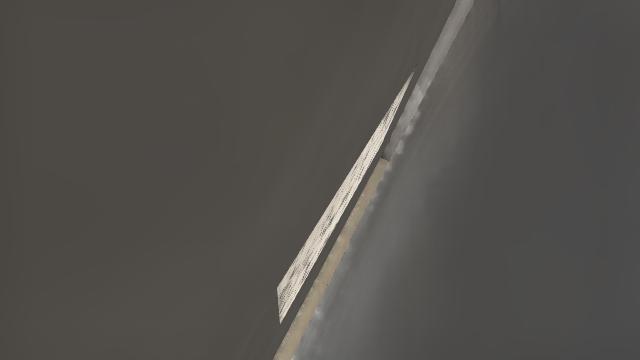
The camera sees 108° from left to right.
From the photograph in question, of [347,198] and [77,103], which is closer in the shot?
[77,103]

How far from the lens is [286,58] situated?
15.0cm

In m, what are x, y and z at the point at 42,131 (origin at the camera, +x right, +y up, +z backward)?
(-0.074, 0.013, -0.063)

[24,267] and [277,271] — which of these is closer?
[24,267]

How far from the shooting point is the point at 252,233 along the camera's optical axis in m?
0.237

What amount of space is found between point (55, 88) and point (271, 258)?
326mm

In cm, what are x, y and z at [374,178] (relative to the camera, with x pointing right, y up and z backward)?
(79.2, 2.2, -343.2)

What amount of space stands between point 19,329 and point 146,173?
6.5 cm

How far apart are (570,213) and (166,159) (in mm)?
148

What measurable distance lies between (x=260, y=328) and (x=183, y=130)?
2.034 feet

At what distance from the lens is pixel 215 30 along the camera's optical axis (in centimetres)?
9.6

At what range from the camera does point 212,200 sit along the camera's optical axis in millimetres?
149

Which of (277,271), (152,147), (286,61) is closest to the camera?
(152,147)

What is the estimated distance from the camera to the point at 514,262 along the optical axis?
3.32 inches

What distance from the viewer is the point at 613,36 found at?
0.093 metres

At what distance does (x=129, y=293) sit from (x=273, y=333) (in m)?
1.024

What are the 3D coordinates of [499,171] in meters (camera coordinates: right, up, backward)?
(0.097, 0.005, -0.128)

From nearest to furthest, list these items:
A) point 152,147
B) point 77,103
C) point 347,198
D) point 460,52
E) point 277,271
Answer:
point 77,103, point 152,147, point 277,271, point 460,52, point 347,198

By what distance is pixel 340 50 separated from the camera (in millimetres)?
224

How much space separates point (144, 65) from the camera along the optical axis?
0.257 ft

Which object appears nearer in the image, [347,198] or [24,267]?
[24,267]

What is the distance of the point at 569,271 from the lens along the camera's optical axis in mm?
63
